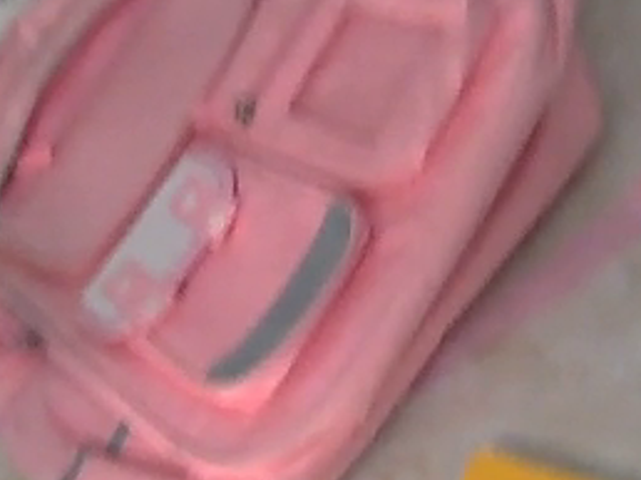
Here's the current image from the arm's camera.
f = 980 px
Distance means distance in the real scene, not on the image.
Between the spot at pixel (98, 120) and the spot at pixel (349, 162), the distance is 19 cm.
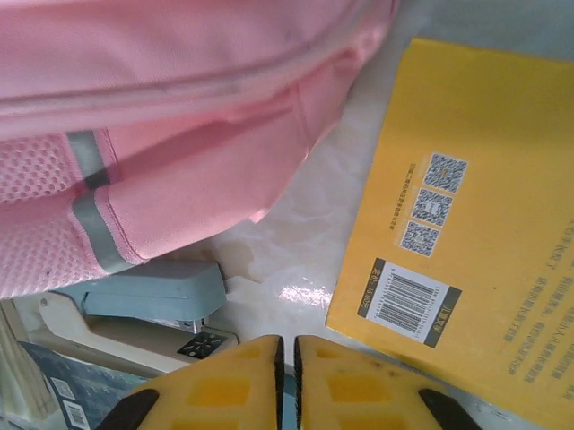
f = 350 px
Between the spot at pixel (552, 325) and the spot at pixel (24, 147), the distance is 21 cm.
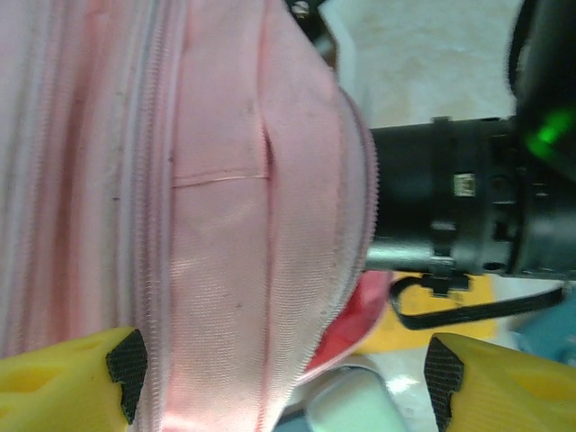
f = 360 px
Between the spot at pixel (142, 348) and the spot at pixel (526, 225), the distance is 11 cm.
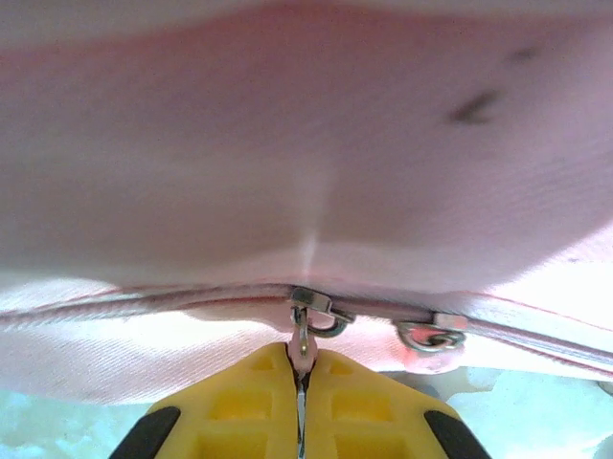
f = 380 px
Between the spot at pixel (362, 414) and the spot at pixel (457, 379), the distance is 13 cm.
